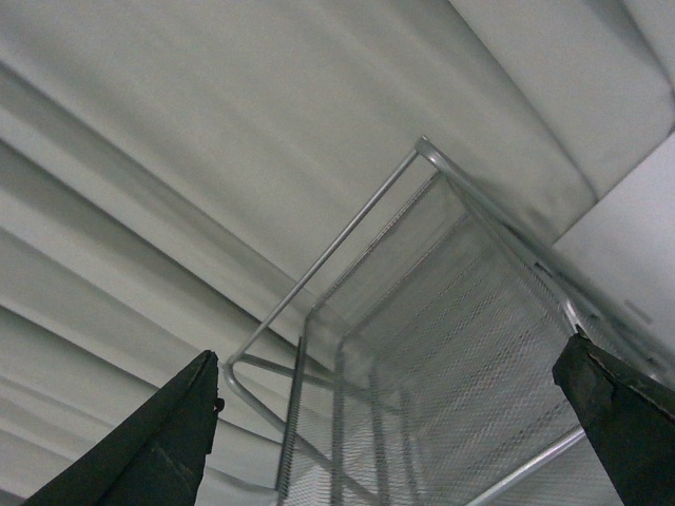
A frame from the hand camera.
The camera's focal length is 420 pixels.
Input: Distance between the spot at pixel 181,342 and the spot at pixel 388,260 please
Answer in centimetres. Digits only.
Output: 29.2
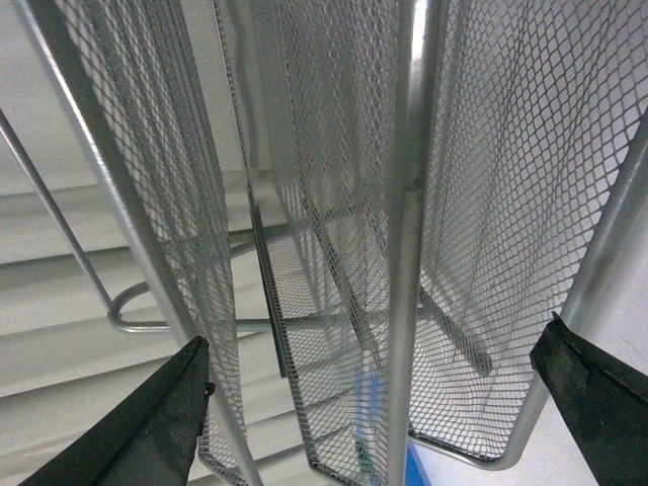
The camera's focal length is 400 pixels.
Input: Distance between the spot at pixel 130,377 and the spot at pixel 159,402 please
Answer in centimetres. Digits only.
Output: 52.7
